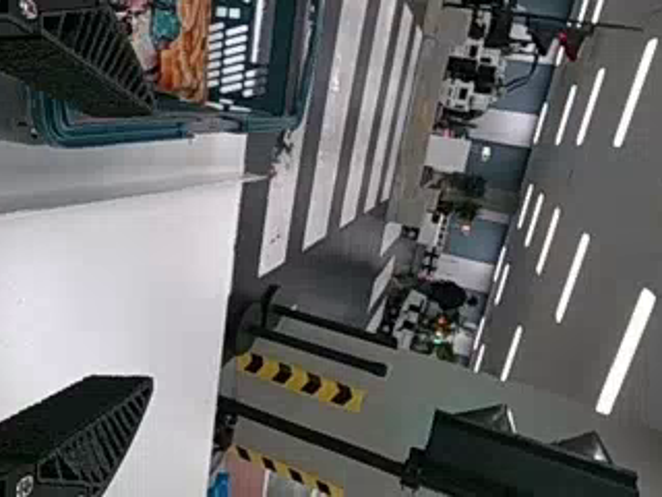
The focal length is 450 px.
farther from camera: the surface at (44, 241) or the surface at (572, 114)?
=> surface at (572, 114)
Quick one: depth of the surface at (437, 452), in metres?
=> 1.72
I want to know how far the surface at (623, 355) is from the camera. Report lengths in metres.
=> 3.88
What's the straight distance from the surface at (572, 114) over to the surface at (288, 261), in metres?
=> 8.47
